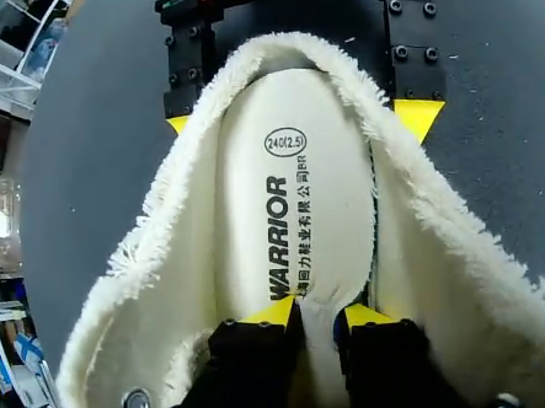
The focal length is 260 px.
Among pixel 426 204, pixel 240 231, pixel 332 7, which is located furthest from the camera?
pixel 332 7

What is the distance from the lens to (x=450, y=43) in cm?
10.3

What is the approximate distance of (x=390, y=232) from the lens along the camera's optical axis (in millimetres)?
79

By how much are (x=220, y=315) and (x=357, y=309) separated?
54 millimetres

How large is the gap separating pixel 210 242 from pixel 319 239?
41 millimetres

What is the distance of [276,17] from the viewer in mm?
137

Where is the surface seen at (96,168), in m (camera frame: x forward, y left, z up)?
(0.175, 0.145, 0.028)

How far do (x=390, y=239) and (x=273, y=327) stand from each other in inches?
1.92

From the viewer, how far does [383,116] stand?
6.6 cm

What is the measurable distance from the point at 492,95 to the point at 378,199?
0.100 m

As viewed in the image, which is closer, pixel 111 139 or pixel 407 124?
pixel 407 124

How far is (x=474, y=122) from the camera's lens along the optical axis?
0.097m

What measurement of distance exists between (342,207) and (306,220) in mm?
14

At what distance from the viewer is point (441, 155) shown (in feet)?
0.335

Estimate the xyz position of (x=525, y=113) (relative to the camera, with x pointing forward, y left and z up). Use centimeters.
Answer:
(8.6, -13.8, 5.3)

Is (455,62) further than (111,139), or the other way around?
(111,139)

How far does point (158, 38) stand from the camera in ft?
0.562

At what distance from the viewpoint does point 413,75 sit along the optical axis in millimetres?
76

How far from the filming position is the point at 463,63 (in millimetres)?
100

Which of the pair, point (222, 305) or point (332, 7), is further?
point (332, 7)

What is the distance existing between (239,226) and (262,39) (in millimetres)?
73

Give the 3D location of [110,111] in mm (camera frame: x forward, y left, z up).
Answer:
(178, 140, 76)

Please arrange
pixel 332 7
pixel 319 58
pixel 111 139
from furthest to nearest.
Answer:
pixel 111 139, pixel 332 7, pixel 319 58
